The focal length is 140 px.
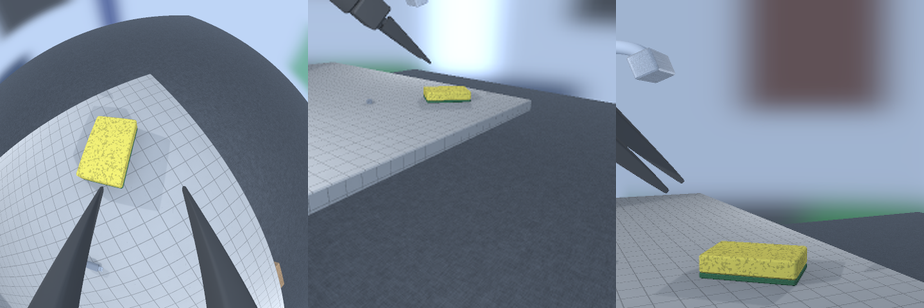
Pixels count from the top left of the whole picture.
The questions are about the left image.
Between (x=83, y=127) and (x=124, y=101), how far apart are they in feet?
0.33

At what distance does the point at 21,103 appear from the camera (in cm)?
154.9

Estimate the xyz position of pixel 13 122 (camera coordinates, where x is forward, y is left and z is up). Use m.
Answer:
(1.398, 2.177, 0.510)

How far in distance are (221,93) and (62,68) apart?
2642 millimetres

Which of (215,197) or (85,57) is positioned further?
(85,57)

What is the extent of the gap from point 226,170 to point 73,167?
27.0cm

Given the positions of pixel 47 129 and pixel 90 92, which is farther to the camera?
pixel 90 92

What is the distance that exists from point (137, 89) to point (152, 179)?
0.661ft

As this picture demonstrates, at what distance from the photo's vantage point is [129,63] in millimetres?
1809

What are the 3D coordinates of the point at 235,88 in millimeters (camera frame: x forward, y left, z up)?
(1691, -1203, 944)

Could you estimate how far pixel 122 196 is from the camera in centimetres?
20.7

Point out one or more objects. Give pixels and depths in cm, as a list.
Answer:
- sponge (108,151): 20.6 cm
- plug (93,266): 15.3 cm

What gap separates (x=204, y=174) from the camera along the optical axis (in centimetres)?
22.5

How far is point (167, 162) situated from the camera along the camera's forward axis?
230 mm

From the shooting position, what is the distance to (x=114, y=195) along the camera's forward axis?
0.679ft

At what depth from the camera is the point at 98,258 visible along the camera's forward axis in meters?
0.17

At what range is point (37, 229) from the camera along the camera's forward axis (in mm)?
171

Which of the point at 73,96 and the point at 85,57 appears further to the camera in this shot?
the point at 85,57
